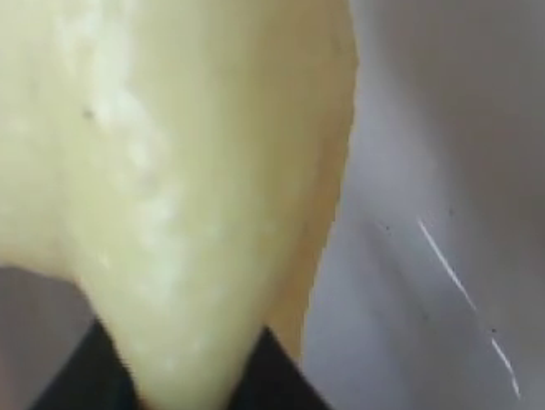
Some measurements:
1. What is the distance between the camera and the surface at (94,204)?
Roughly 85 mm.
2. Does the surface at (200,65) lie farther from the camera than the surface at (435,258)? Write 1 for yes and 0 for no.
0
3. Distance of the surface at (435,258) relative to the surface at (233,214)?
roughly 202 mm
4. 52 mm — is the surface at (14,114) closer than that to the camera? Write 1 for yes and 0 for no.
0
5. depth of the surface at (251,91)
84 mm or so.
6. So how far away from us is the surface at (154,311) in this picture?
I'd say 84 mm.
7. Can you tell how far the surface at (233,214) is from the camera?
Roughly 84 mm.
